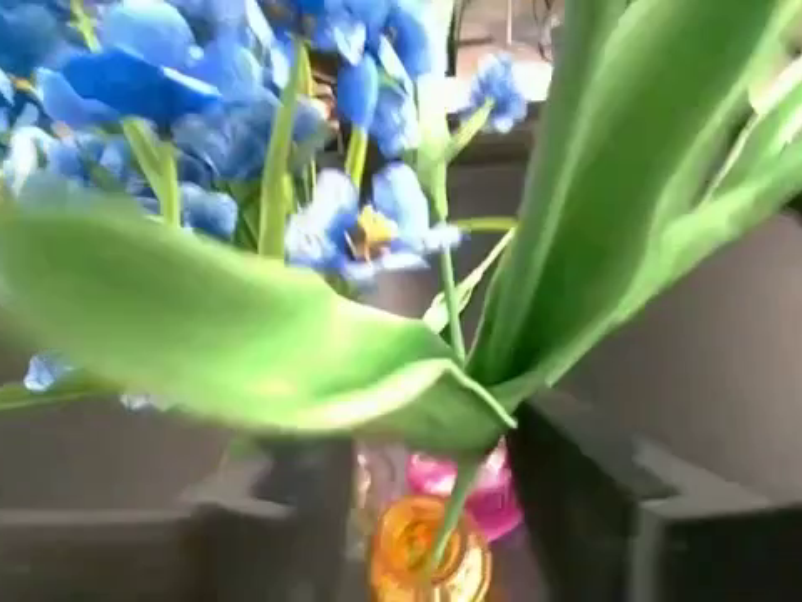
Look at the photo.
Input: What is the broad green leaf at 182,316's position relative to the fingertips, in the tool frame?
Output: left 3.7 centimeters; up 2.9 centimeters; back 3.1 centimeters
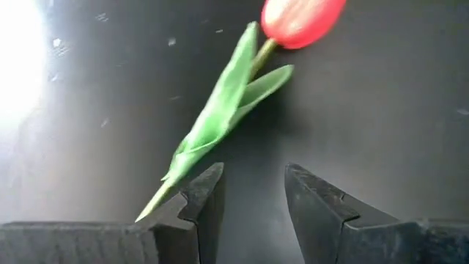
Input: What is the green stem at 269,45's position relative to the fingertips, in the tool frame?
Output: right 0.8 centimeters; up 5.7 centimeters; forward 4.4 centimeters
